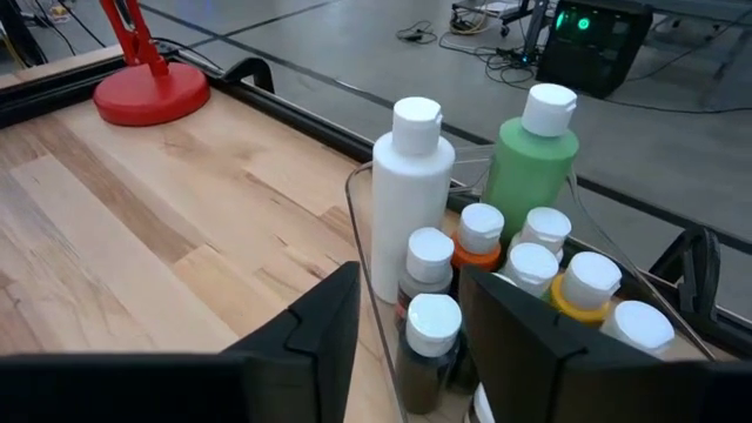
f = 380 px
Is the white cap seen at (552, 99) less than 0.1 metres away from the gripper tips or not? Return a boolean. false
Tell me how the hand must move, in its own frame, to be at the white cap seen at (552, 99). right by 0.091 metres, up by 0.040 metres and forward by 0.134 metres
